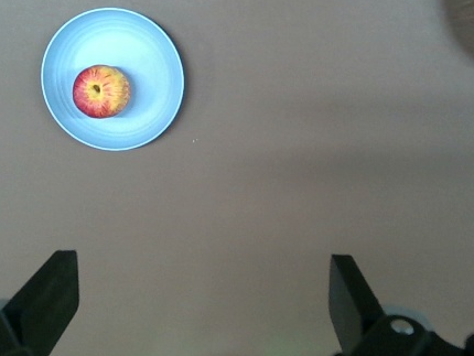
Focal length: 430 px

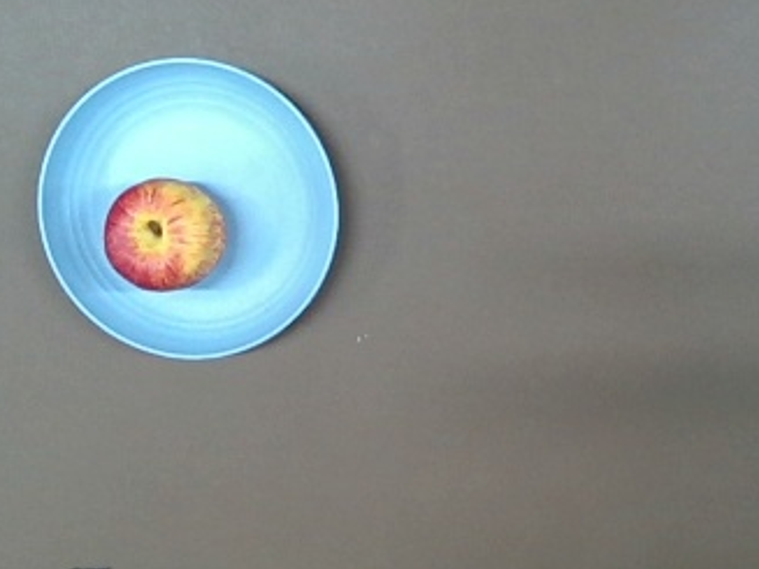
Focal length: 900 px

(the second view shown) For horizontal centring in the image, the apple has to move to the right.
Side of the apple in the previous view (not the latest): left.
